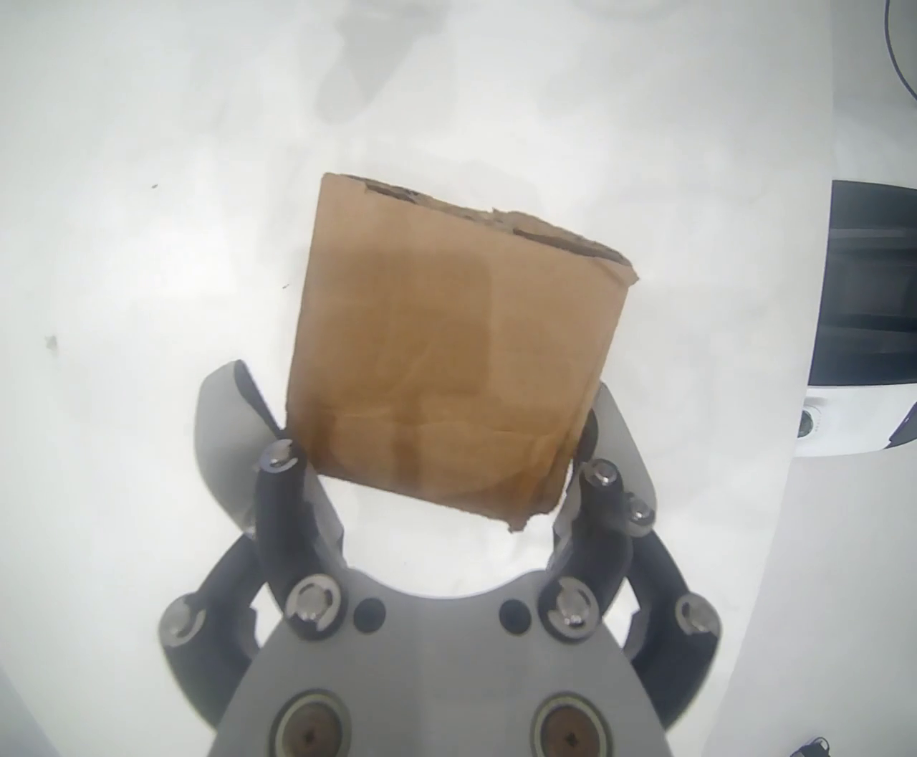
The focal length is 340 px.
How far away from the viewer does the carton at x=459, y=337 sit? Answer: 9 centimeters
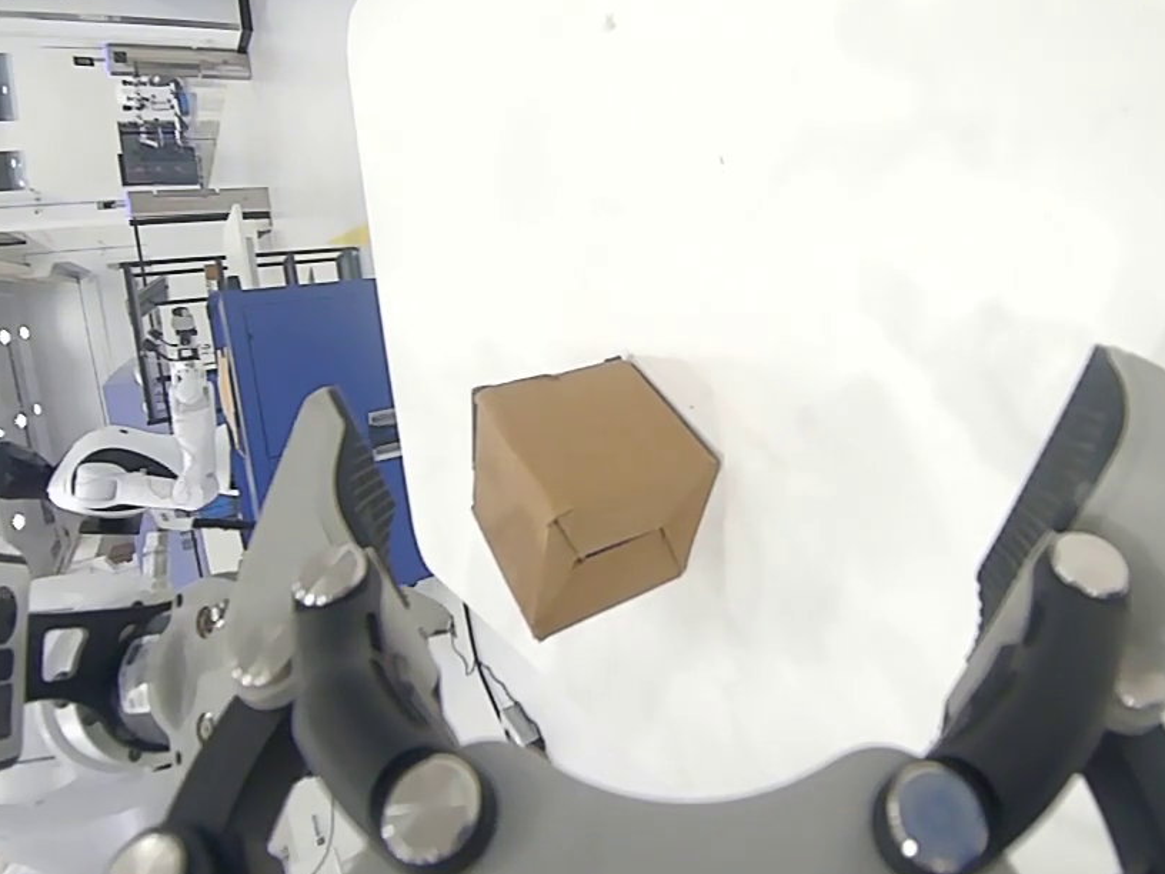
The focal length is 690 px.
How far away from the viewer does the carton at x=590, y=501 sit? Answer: 27 centimeters
